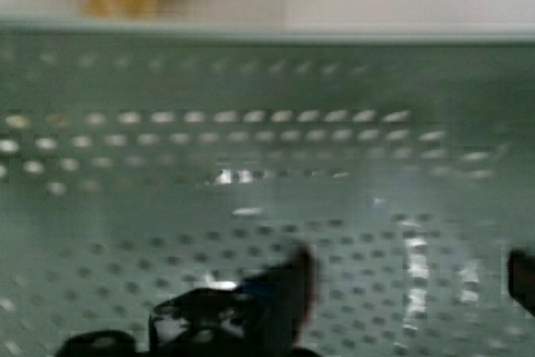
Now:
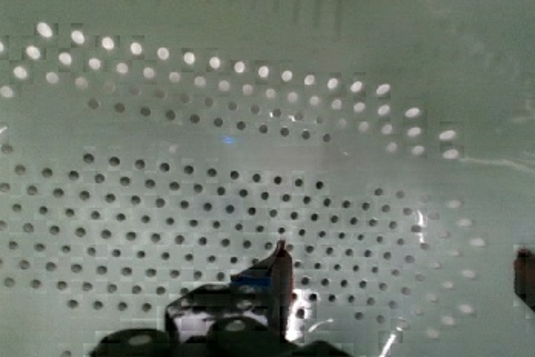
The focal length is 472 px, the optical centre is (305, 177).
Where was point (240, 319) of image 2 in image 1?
on the gripper
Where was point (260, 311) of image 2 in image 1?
on the gripper
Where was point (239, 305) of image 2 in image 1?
on the gripper
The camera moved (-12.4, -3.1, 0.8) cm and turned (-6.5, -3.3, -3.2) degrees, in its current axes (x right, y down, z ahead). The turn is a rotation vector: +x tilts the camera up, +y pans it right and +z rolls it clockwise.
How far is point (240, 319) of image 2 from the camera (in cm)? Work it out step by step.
In image 1: it moves with the camera, so can't triangulate
Estimated depth ≈ 10.4 cm
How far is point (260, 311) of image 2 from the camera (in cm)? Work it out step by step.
In image 1: it moves with the camera, so can't triangulate
Estimated depth ≈ 11.1 cm
